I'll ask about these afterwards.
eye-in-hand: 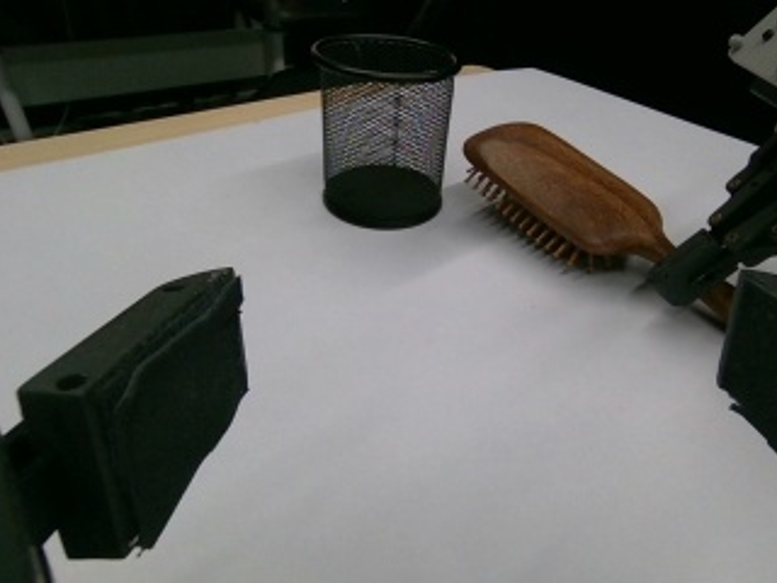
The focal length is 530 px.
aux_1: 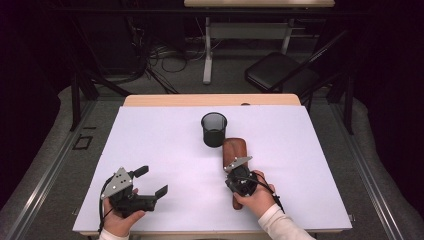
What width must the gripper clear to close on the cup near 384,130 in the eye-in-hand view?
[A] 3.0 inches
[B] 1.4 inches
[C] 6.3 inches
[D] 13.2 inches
[A] 3.0 inches
